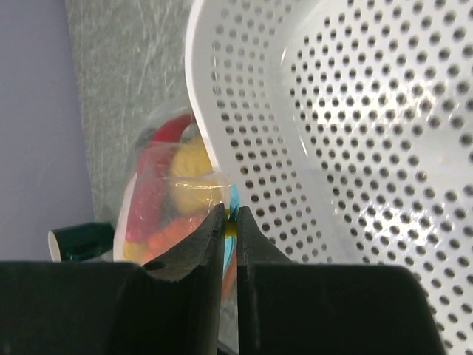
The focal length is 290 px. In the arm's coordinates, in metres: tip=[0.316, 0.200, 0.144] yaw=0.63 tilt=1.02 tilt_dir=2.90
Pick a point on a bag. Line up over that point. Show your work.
Bag: at (165, 196)
Spot straight below the gripper: (231, 212)
Gap right in the image ≈ -0.094 m
Gap up in the image ≈ -0.010 m (as if seen from straight overhead; perspective puts the point's pixel above the landing spot)
Image right, in the arm's axes = (cos(yaw), sin(yaw)) = (cos(0.63), sin(0.63)) = (0.808, 0.589)
Image up, in the arm's axes = (-sin(yaw), cos(yaw)) = (-0.589, 0.808)
Move = gap right × image right + gap up × image up = -0.094 × (0.808, 0.589) + (-0.010) × (-0.589, 0.808) = (-0.070, -0.063) m
New position = tip + move = (0.316, 0.200) + (-0.070, -0.063) = (0.246, 0.137) m
Distance to move = √((-0.070)² + (-0.063)²) = 0.094 m
Lined up before the move (within 0.02 m)? 0.094 ≥ 0.02, so no
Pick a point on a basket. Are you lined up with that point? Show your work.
Basket: at (355, 149)
Spot straight below the gripper: (231, 212)
Gap right in the image ≈ 0.003 m
Gap up in the image ≈ 0.026 m
Image right, in the arm's axes = (cos(yaw), sin(yaw)) = (cos(0.63), sin(0.63)) = (0.808, 0.589)
Image up, in the arm's axes = (-sin(yaw), cos(yaw)) = (-0.589, 0.808)
Move = gap right × image right + gap up × image up = 0.003 × (0.808, 0.589) + 0.026 × (-0.589, 0.808) = (-0.013, 0.023) m
New position = tip + move = (0.316, 0.200) + (-0.013, 0.023) = (0.303, 0.223) m
Distance to move = √((-0.013)² + 0.023²) = 0.026 m
Lined up (within 0.02 m)? 0.026 ≥ 0.02, so no
